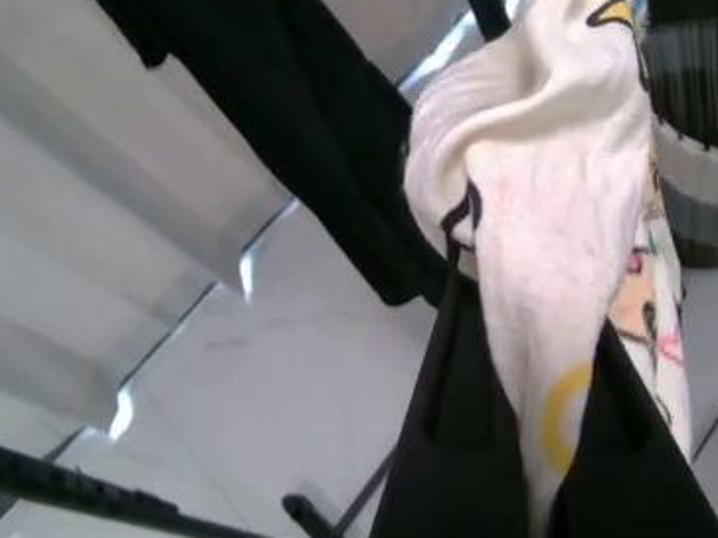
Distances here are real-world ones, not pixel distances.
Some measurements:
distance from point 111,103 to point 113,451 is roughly 0.78 metres
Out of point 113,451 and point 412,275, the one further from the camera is point 113,451.
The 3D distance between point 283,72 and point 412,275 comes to 0.34 metres.
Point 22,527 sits 1.58 metres from the camera.
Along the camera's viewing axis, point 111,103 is 1.36 metres out.
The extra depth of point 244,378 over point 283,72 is 0.88 metres.
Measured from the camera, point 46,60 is 1.24 metres away.
